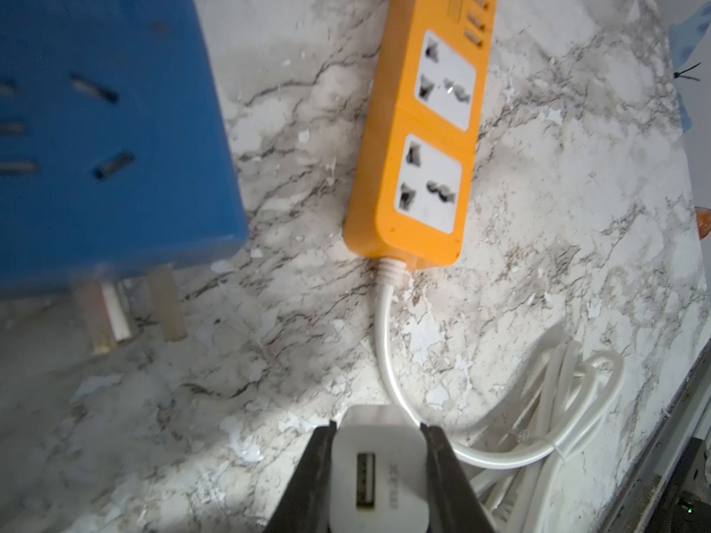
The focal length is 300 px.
* **point <156, 50> depth (from camera) (m):** 0.066
* **camera range gap point <627, 220> over point <166, 473> (m):** 0.175
* **estimated depth of point <665, 344> (m):** 0.316
* **farther target (point <672, 109>, point <87, 439>):** point <672, 109>
* **distance point <156, 50> to point <665, 344> (m):** 0.483
